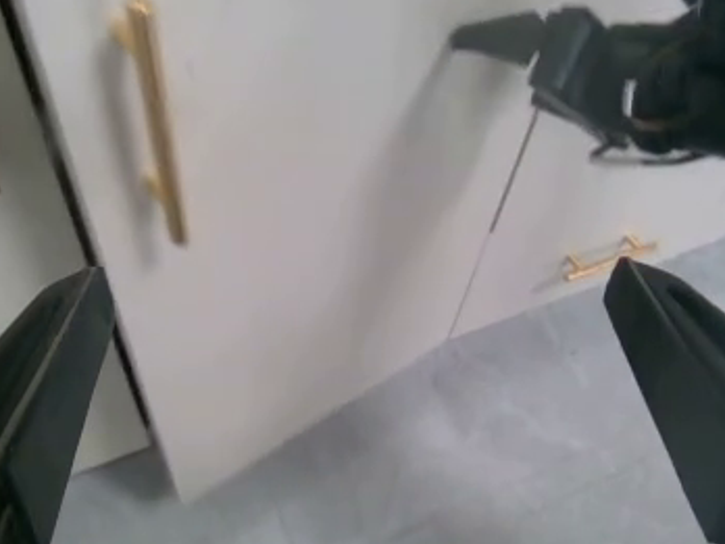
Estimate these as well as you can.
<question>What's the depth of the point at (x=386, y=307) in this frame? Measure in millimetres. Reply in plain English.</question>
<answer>About 757 mm from the camera.</answer>
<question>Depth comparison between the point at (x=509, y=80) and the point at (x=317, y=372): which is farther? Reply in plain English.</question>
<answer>The point at (x=317, y=372), I'd say.</answer>
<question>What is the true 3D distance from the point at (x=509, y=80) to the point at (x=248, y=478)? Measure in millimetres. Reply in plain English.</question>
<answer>Approximately 574 mm.</answer>
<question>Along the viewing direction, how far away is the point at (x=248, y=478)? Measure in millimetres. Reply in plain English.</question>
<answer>856 mm or so.</answer>
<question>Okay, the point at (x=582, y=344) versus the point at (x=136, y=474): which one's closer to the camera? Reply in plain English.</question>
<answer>It's the point at (x=136, y=474).</answer>
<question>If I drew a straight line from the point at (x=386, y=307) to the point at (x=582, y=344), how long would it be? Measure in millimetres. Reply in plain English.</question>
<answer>approx 430 mm</answer>
